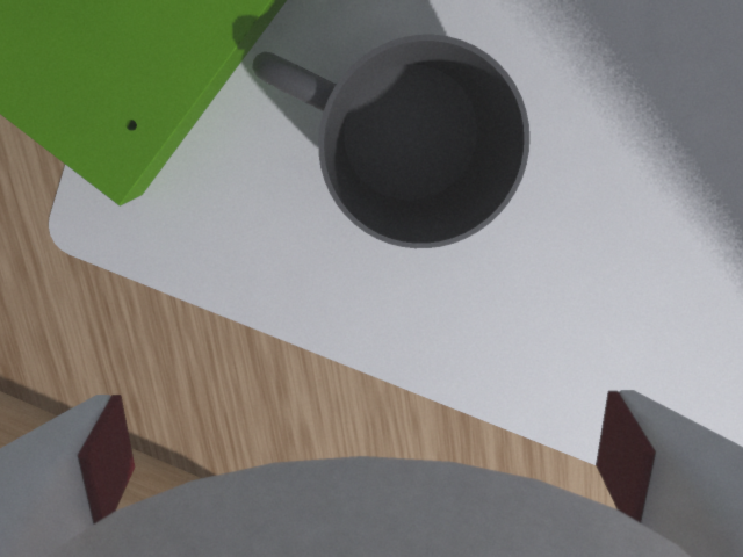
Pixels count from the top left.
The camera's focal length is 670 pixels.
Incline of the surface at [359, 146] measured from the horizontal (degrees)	0
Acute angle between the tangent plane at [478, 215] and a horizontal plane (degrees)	88
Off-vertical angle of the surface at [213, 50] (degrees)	90
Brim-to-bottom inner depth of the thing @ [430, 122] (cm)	5.9
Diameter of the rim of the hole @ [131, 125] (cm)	0.4
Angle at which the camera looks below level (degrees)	74
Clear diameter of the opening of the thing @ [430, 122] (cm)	6.7
